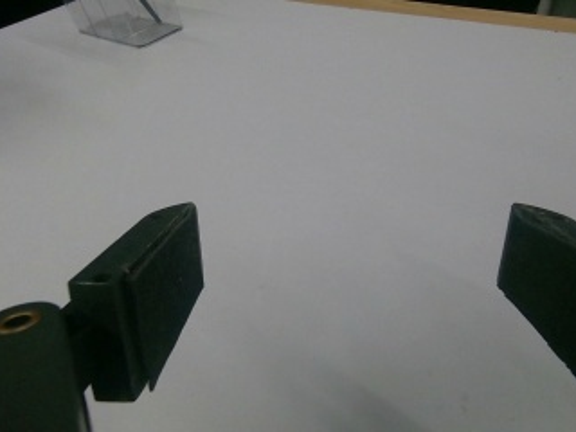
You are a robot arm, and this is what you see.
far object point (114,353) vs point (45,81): Point (45,81).
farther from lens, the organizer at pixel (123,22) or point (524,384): The organizer at pixel (123,22).
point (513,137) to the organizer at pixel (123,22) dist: 37 centimetres.
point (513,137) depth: 22 centimetres.
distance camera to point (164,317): 8 centimetres.
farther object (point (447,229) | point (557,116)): Point (557,116).
